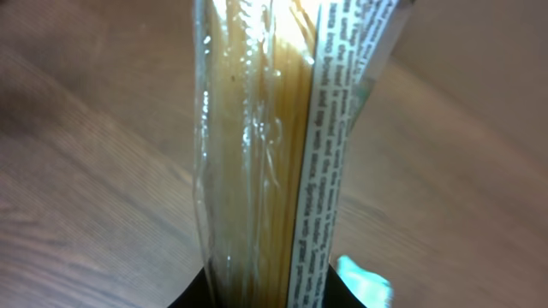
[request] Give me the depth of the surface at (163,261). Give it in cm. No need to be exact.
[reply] 37 centimeters.
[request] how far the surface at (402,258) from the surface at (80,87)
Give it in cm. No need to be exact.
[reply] 54 centimeters.
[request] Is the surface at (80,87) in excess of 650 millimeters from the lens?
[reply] No.
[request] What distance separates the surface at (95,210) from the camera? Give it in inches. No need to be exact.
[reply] 15 inches.
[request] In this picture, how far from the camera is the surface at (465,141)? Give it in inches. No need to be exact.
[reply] 18 inches.
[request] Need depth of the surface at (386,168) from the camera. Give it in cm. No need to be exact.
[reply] 44 centimeters.
